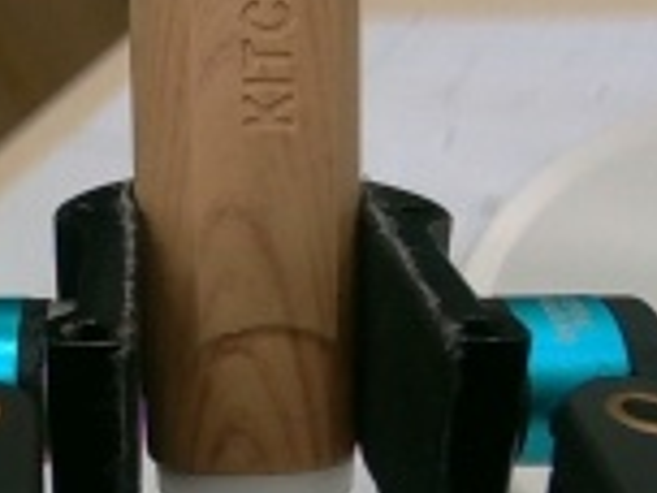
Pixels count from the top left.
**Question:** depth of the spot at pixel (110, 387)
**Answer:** 2.8in

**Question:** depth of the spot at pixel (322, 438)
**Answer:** 3.8in

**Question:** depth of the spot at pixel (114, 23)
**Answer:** 84.7in

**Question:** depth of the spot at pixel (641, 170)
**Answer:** 13.4in

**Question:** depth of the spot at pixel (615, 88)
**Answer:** 15.8in

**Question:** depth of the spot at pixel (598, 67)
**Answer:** 16.5in

